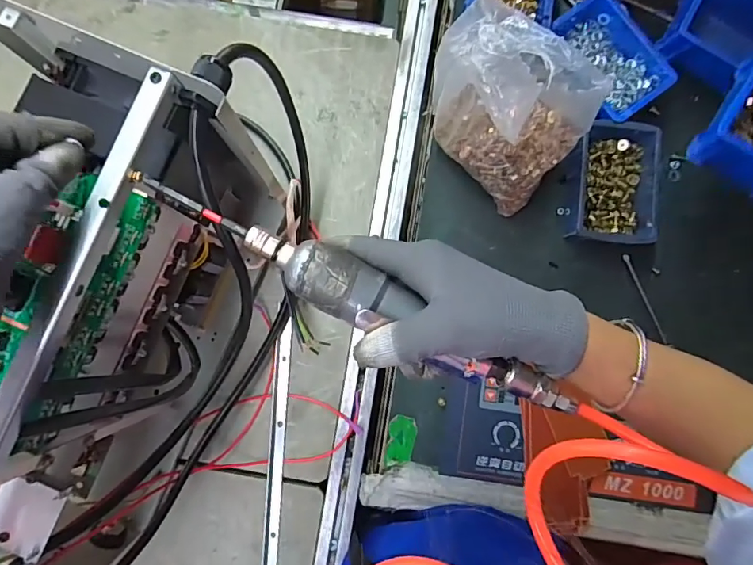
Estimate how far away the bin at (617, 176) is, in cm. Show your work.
Edge pixels: (608, 121), (608, 244)
True size ≈ 15.2 cm
Apparent size = 244 - 121 = 123 px
Focal length ≈ 450 px
Depth = focal length * true size / apparent size = 450 * 15.2 / 123 = 55.6 cm
